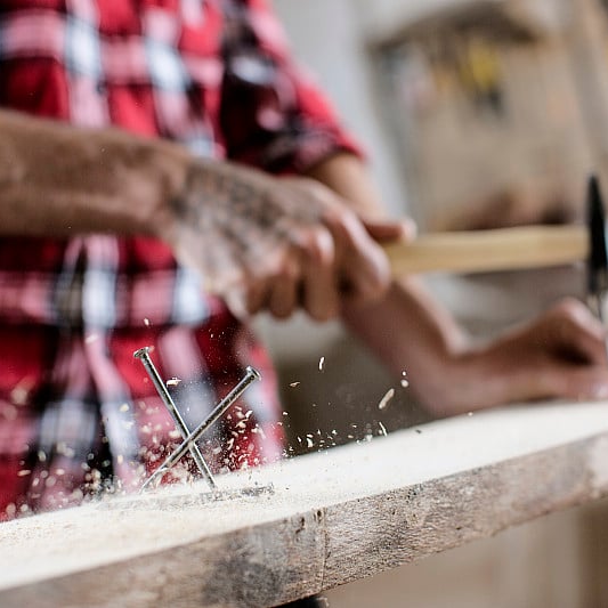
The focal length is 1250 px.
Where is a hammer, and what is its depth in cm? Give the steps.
Location: (520, 252)
Opposite edges: (383, 248), (607, 254)
Span in the image = √((607 - 383)² + (254 - 248)²) = 224 px
Actual span ≈ 17.0 cm
Distance = focal length × actual span / span in the image = 1250 × 17.0 / 224 = 94.9 cm
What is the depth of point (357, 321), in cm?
110.0
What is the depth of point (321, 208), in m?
0.879
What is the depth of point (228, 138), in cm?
106.8
